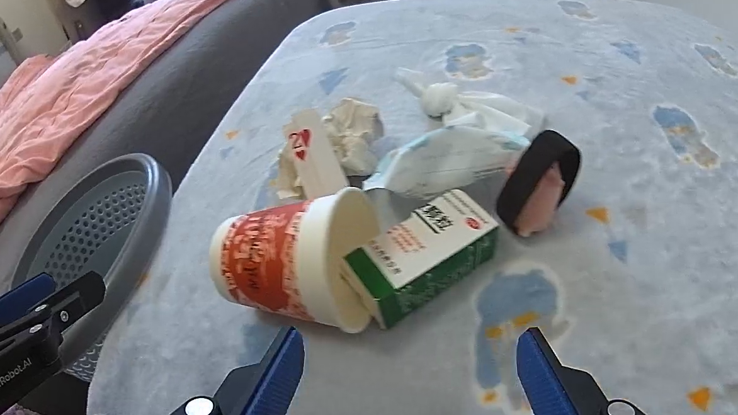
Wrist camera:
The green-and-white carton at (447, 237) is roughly 0.042 metres across.
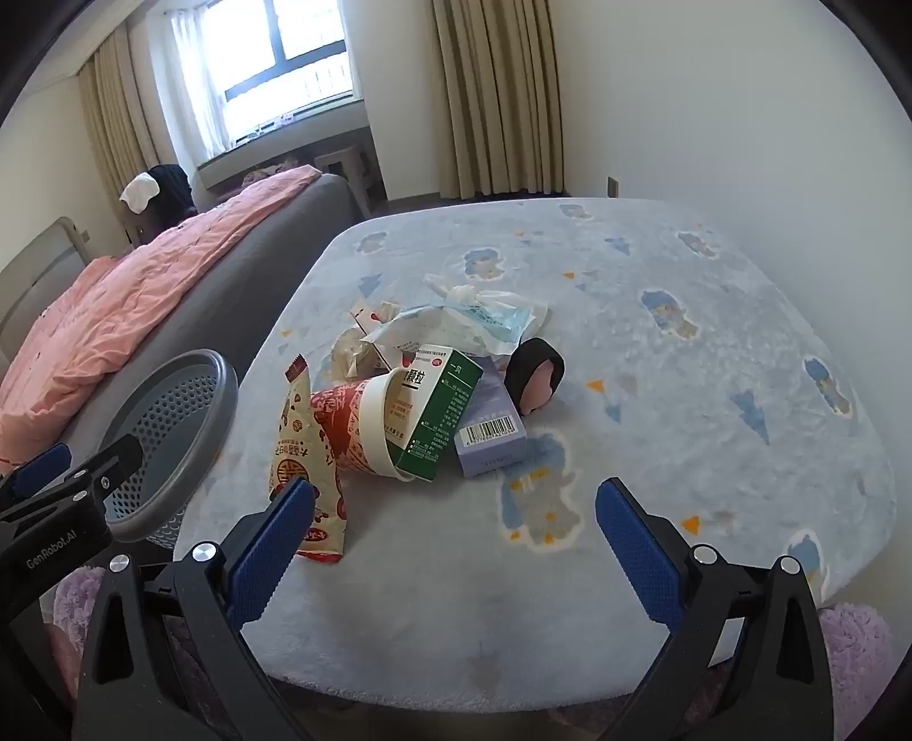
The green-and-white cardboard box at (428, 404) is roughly 0.043 metres across.
